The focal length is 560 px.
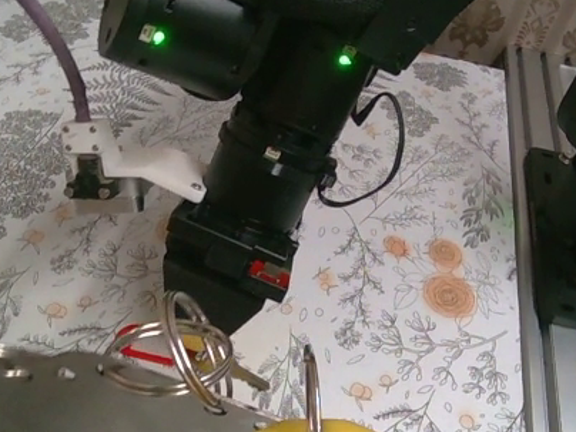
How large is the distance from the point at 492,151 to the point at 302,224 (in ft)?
0.705

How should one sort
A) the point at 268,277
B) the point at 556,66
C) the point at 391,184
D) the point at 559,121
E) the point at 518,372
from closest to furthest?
the point at 268,277 → the point at 518,372 → the point at 559,121 → the point at 391,184 → the point at 556,66

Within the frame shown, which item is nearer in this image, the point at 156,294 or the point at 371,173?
the point at 156,294

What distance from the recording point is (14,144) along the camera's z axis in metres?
0.467

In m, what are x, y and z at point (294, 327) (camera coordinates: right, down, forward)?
(0.004, 0.074, 0.369)

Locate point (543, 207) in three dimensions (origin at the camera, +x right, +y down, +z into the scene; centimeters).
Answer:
(21.4, -0.7, 45.8)

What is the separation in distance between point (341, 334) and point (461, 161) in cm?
22.9

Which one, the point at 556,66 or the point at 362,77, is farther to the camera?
the point at 556,66

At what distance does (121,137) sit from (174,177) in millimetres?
225

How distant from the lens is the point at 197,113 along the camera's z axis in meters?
0.523

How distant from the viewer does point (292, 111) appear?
253 millimetres

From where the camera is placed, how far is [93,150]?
0.278m

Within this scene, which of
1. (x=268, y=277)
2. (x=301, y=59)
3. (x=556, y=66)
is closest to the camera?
(x=301, y=59)

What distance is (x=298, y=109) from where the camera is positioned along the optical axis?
0.826 feet

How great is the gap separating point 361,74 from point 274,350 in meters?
0.187

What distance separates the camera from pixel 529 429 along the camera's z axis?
0.332 meters

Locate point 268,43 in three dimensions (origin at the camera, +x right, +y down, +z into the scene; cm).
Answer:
(-0.8, -7.3, 24.0)

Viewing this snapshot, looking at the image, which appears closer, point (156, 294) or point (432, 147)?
point (156, 294)

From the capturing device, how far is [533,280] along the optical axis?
0.417m

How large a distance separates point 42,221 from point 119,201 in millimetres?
150

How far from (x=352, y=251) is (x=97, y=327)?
18.8 centimetres

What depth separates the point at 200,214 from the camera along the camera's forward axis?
278mm

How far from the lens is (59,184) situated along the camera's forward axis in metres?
0.441
